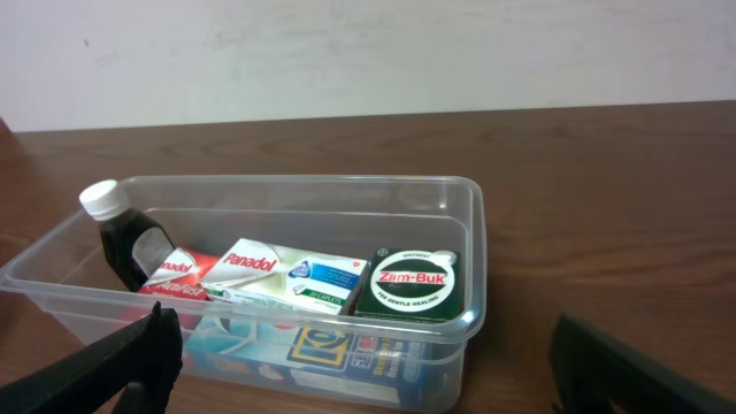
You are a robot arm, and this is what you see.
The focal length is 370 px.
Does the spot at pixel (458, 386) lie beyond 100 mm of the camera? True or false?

true

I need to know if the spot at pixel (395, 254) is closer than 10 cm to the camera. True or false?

false

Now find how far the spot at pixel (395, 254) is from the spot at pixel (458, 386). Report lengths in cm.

approximately 9.5 cm

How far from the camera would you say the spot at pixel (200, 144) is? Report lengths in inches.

approximately 24.8 in

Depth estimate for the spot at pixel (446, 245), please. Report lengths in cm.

approximately 29.7 cm

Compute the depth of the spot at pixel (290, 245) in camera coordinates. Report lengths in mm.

approximately 354 mm

